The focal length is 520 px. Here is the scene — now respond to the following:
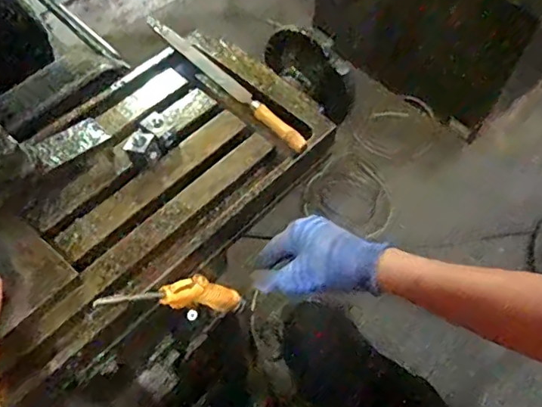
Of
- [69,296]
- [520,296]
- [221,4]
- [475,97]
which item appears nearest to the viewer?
[520,296]

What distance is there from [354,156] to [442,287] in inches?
48.05

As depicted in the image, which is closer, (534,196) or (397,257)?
(397,257)

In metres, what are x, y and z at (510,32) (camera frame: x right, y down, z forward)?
(0.684, -0.486, 1.502)

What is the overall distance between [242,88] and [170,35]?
139mm

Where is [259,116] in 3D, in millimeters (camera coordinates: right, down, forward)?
(-13, -100, 612)

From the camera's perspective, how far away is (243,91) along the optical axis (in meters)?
0.636

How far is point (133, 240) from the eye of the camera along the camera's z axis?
0.528 metres

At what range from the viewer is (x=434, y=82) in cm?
164.2

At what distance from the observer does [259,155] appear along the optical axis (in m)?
0.592

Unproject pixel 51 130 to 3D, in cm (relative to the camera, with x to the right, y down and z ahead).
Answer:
(-25.5, -8.4, 61.1)

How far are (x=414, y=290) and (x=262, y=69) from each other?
355mm

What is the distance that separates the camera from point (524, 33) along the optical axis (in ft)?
4.708

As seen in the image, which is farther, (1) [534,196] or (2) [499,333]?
(1) [534,196]

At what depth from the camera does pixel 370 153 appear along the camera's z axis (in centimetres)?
167.7

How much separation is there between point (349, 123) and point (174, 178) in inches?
44.47

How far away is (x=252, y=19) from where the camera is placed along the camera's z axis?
231.2 cm

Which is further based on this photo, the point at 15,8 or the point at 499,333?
the point at 15,8

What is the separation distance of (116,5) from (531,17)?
4.500 ft

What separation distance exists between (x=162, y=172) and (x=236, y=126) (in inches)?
4.11

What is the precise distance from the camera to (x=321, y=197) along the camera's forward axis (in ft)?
5.136

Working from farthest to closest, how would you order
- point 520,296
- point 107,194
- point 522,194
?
1. point 522,194
2. point 107,194
3. point 520,296

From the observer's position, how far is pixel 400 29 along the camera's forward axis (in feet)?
4.975
